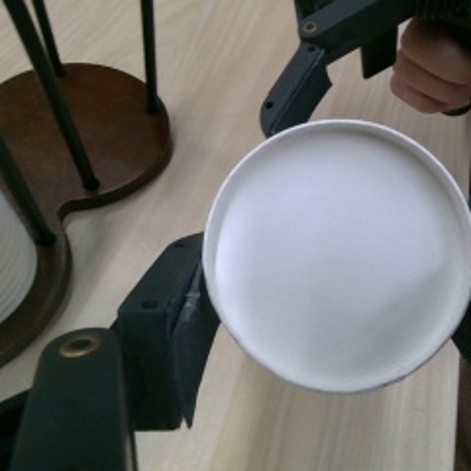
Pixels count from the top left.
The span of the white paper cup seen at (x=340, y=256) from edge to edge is 2.0 inches.
